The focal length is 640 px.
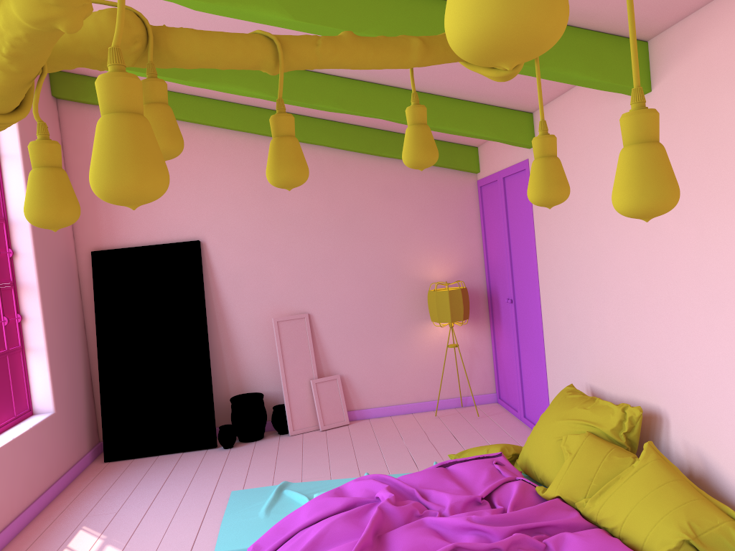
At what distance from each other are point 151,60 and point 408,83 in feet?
13.1

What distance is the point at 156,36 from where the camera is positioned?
54.9 inches

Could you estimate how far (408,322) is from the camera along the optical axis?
7260 millimetres

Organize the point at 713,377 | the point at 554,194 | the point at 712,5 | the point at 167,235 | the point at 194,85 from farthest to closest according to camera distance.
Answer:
the point at 167,235
the point at 194,85
the point at 713,377
the point at 712,5
the point at 554,194

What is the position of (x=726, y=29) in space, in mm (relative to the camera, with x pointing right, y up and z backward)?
(1650, 1165, -2930)

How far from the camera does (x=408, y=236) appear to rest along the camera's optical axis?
7.22 metres

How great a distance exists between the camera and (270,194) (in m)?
7.05

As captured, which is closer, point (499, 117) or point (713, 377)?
point (713, 377)

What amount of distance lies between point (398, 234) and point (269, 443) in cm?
268

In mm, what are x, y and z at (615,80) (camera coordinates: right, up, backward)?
(1387, 1131, -3561)

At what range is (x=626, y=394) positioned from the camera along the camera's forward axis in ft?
13.9

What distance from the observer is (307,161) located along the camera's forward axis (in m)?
7.07

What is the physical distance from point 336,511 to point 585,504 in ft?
4.71

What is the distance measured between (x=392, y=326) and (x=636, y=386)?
3455 mm

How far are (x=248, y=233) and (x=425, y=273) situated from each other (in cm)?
204

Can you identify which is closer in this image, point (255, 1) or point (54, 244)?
point (255, 1)

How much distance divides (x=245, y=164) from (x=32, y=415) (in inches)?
129

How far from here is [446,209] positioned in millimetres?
7242

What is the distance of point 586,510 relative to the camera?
11.4ft

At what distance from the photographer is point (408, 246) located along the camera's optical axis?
7.22 m

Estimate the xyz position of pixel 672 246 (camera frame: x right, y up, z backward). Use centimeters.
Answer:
(170, 20, -354)

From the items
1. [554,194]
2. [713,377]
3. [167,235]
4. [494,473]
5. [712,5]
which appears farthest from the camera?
[167,235]

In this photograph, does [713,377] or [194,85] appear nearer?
[713,377]
